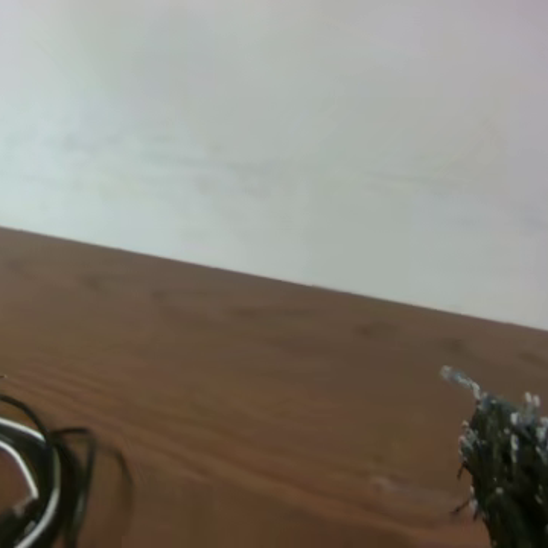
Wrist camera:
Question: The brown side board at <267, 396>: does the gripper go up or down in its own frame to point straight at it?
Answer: down

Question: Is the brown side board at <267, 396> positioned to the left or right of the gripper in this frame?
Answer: right

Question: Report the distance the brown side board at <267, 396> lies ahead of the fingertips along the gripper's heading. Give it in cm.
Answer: 26.9

